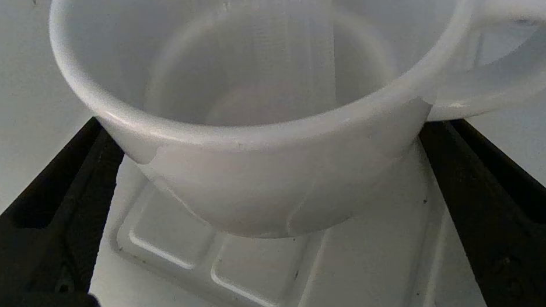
What's the distance from my viewpoint to the spot at pixel column 516, row 143? I need it in mm. Roughly is fine. Use a full sentence.
=> Along the camera's viewing axis, the spot at pixel column 516, row 143 is 142 mm out.
Please compute the straight-line distance between the spot at pixel column 221, row 279 and the spot at pixel column 36, row 132. I need it in mm. Roughly is fine. Use a full sentence.
=> The Euclidean distance from the spot at pixel column 221, row 279 to the spot at pixel column 36, row 132 measures 97 mm.
Need depth of the spot at pixel column 248, row 306 from the camera. I need it in mm. Roughly is fine. Use a full sentence.
=> Looking through the camera, the spot at pixel column 248, row 306 is about 126 mm away.
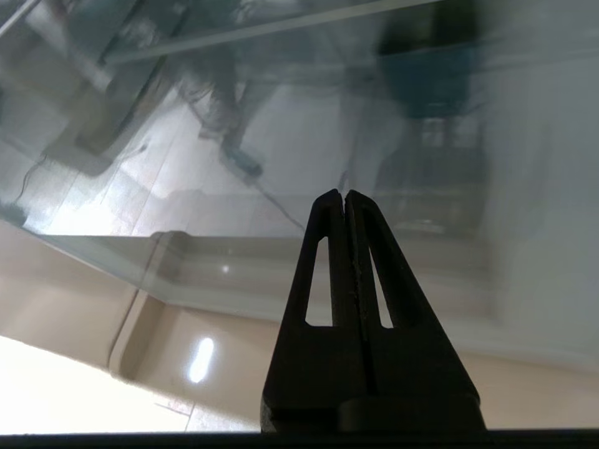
What's the distance from my viewpoint to the spot at pixel column 147, row 371? I need it in mm. Roughly is fine. Use a full sentence.
=> Along the camera's viewing axis, the spot at pixel column 147, row 371 is 423 mm out.
Please compute the straight-line distance between the spot at pixel column 95, row 352 and the spot at pixel column 9, row 282. I need it in mm. Roughly is fine. Use a full sentence.
=> The Euclidean distance from the spot at pixel column 95, row 352 to the spot at pixel column 9, row 282 measures 246 mm.
Need depth of the spot at pixel column 555, row 415 from the camera. I need it in mm. Roughly is fine. Use a full sentence.
=> Looking through the camera, the spot at pixel column 555, row 415 is about 274 mm away.
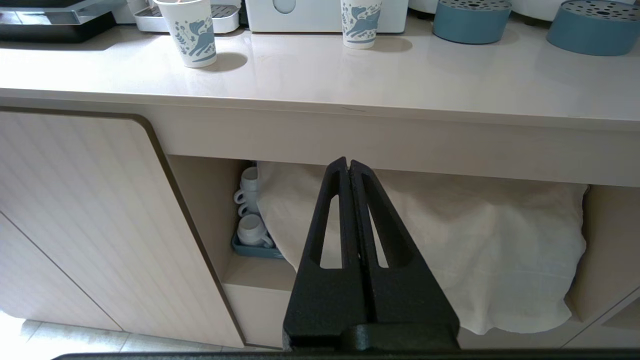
What's the distance from my viewpoint to the counter at pixel column 320, row 80? I need it in mm. Roughly is fine. Use a full sentence.
=> Along the camera's viewing axis, the counter at pixel column 320, row 80 is 449 mm out.
Please compute the straight-line distance between the spot at pixel column 339, row 105 and the counter at pixel column 320, row 80. I need it in mm. Roughly is fine. Use a full sentence.
=> The Euclidean distance from the spot at pixel column 339, row 105 to the counter at pixel column 320, row 80 measures 69 mm.
Need depth of the spot at pixel column 276, row 300 from the camera. I need it in mm. Roughly is fine. Use a full sentence.
=> Looking through the camera, the spot at pixel column 276, row 300 is about 786 mm away.
